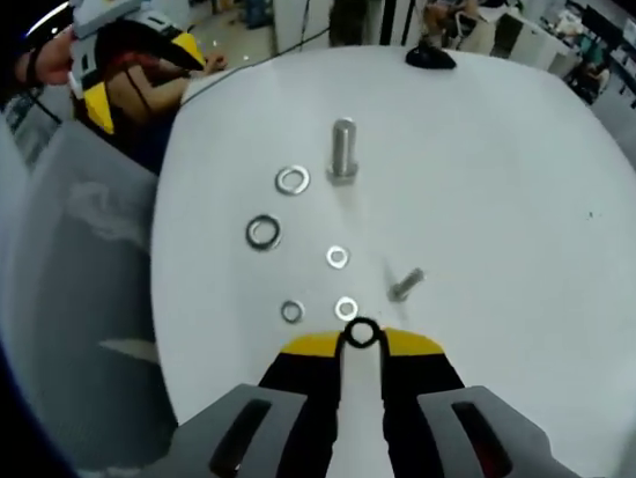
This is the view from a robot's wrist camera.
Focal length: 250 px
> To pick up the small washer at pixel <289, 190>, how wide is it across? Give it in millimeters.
36
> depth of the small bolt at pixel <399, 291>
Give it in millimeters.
182
